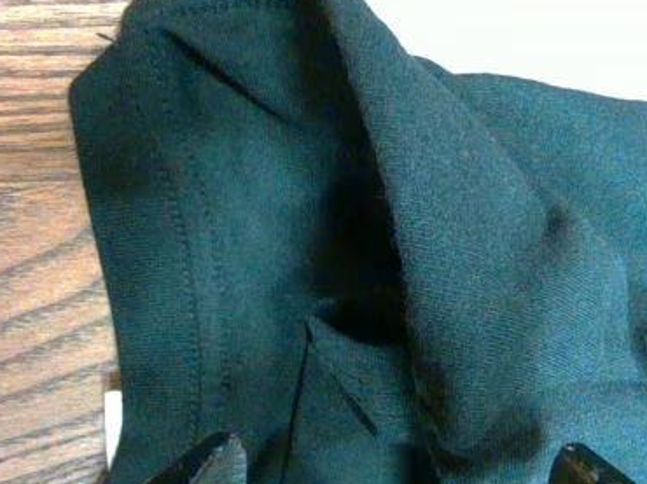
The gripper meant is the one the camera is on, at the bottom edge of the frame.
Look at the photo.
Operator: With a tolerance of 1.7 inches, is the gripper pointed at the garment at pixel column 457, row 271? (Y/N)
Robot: Y
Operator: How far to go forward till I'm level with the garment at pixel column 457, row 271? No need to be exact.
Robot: 0.04 meters
